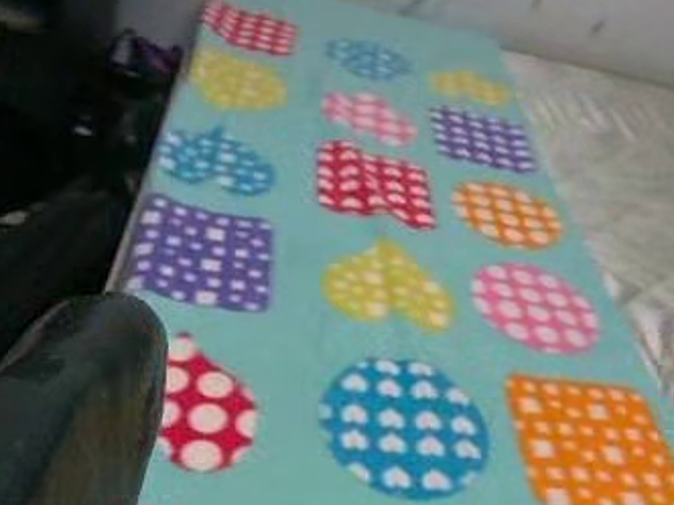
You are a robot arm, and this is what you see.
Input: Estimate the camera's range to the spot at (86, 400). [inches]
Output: It's roughly 2.9 in from the lens.
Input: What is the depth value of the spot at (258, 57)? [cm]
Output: Depth: 107.4 cm.
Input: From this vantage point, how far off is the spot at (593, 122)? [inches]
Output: 48.1 in or so.
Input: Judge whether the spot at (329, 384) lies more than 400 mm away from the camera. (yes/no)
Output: yes
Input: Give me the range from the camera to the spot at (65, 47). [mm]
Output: Close to 1052 mm.
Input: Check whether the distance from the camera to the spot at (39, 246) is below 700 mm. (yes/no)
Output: no
